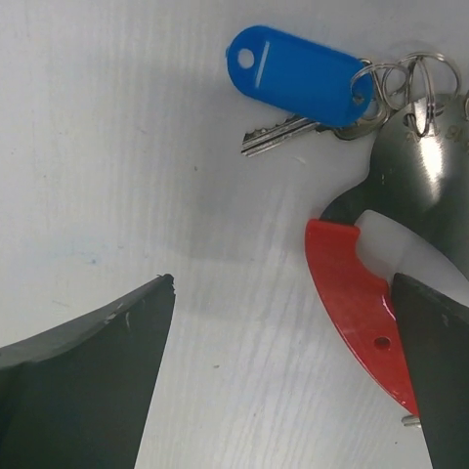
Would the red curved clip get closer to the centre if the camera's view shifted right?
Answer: yes
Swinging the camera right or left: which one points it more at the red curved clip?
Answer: right
